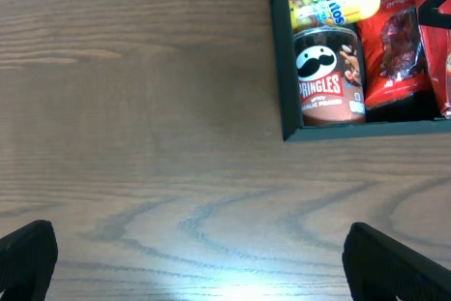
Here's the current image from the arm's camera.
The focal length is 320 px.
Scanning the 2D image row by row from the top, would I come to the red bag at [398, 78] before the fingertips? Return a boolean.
True.
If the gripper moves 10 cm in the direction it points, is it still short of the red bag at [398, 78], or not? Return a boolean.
True
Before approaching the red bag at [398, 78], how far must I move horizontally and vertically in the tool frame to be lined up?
Right: 20.6 cm, down: 2.4 cm.
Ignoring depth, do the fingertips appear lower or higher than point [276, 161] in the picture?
Lower.
